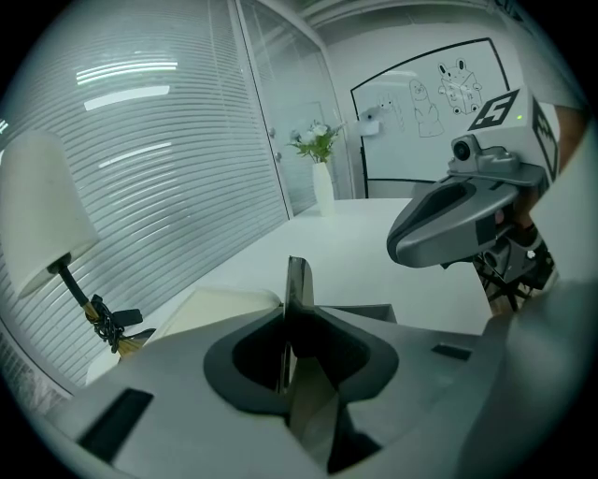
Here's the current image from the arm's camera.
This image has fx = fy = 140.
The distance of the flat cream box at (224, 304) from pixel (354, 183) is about 1.548 meters.
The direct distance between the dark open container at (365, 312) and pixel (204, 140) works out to 0.537 meters.
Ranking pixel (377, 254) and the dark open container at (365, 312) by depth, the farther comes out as pixel (377, 254).
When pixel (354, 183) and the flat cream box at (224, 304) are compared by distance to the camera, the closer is the flat cream box at (224, 304).
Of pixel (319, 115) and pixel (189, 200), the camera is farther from pixel (319, 115).
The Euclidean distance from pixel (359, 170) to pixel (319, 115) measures 0.681 meters.
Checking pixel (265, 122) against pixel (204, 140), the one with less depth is pixel (204, 140).
